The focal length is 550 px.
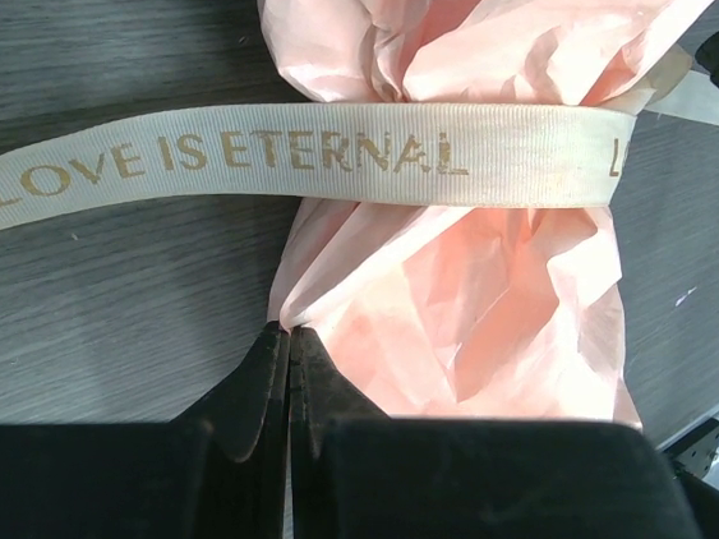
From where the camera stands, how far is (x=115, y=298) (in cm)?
16.8

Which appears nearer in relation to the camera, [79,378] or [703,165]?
[79,378]

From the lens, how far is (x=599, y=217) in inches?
6.80

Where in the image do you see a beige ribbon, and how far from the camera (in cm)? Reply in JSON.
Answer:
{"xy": [291, 153], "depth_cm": 14.4}

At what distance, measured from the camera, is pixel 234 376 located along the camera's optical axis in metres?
0.101

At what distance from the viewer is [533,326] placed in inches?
6.84

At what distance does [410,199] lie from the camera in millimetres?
142

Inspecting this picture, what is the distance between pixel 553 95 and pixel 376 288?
70 mm

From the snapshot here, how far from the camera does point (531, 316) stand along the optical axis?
6.86 inches

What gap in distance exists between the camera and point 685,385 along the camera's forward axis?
1.619 feet

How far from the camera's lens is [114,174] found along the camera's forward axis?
14.3cm

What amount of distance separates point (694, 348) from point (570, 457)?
513mm

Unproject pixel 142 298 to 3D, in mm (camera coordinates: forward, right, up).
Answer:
(174, -71, -9)

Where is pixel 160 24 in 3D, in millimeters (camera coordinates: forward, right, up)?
(149, -56, 69)

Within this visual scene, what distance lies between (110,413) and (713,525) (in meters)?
0.479

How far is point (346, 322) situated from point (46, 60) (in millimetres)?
110

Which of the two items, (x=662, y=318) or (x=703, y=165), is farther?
(x=662, y=318)
